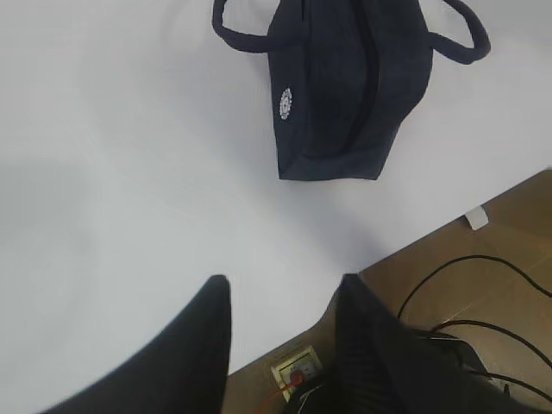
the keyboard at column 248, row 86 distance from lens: no keyboard visible
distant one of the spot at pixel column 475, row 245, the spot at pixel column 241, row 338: the spot at pixel column 475, row 245
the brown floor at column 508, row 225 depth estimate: 54.0 inches
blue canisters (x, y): no blue canisters in view
